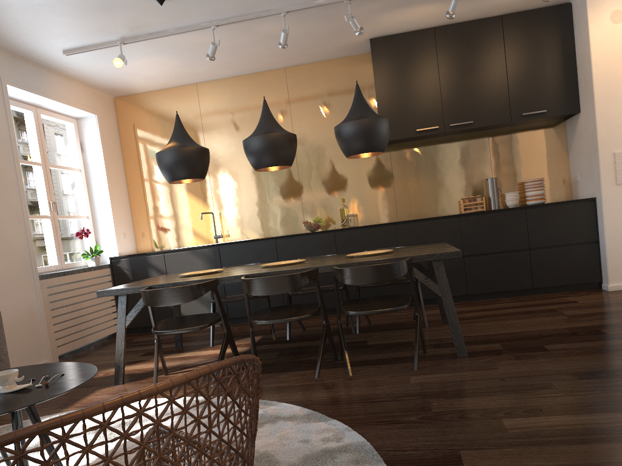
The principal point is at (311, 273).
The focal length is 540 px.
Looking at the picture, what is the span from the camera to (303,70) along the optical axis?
241 inches

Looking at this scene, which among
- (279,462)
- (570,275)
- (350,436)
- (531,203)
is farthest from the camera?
(531,203)

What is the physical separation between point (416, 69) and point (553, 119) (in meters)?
1.59

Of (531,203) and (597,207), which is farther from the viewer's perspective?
(531,203)

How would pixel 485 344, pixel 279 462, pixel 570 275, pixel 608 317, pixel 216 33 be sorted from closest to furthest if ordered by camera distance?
pixel 279 462, pixel 485 344, pixel 608 317, pixel 216 33, pixel 570 275

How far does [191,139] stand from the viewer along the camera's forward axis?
4.12 meters

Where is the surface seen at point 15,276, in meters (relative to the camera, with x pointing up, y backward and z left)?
(-0.03, -4.52, 2.49)

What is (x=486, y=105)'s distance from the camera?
5399 millimetres

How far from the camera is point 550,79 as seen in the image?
5286mm

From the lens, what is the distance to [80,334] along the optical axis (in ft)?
17.4

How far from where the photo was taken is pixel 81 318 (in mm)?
5345

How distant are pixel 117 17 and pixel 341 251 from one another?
2891 mm

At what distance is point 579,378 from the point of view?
2.74 m

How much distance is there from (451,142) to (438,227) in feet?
3.85

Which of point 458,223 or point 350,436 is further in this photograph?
point 458,223

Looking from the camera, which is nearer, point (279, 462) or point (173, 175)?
point (279, 462)

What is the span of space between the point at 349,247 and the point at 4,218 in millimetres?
3137

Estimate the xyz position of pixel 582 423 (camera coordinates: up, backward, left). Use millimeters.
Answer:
(-617, -2199, -1110)

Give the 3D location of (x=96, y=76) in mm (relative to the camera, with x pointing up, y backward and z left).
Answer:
(2072, -5656, 2261)

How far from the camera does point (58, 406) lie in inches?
135

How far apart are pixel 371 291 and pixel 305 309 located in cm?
209

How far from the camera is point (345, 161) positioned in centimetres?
614

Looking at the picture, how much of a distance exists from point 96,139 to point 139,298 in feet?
6.18
